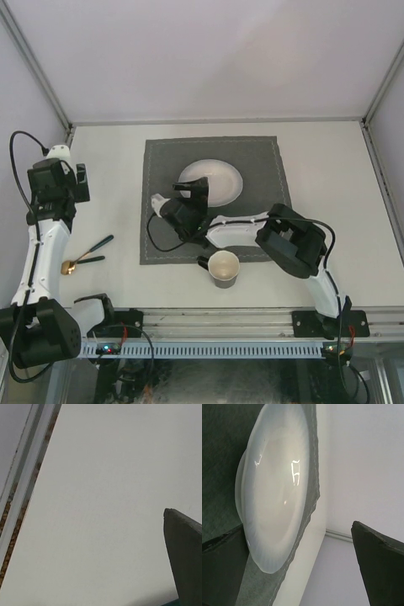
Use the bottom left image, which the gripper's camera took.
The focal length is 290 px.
Question: Kindly provide the distance between pixel (121, 482) and the rail at (39, 444).
A) 5 in
B) 17 in
C) 3 in
D) 9 in
Answer: A

Question: Estimate depth: pixel (23, 415).
A) 16 in
B) 11 in
Answer: A

Question: What's the camera's distance to the rail at (39, 444)?
A) 15 in
B) 24 in
Answer: A

Question: is the camera less than 9 in away from pixel (174, 495)
A) No
B) Yes
Answer: A

Question: depth of pixel (98, 535)
A) 13 in
B) 6 in
Answer: A

Question: Pixel (15, 550) from pixel (174, 495), distance?
A) 8 in
B) 5 in
C) 13 in
D) 22 in
Answer: A

Question: Need depth of pixel (15, 550) from the camera.
A) 14 in
B) 21 in
Answer: A

Question: What's the z-distance of pixel (106, 404) from the camera?
A) 22 in
B) 5 in
C) 14 in
D) 8 in
Answer: C

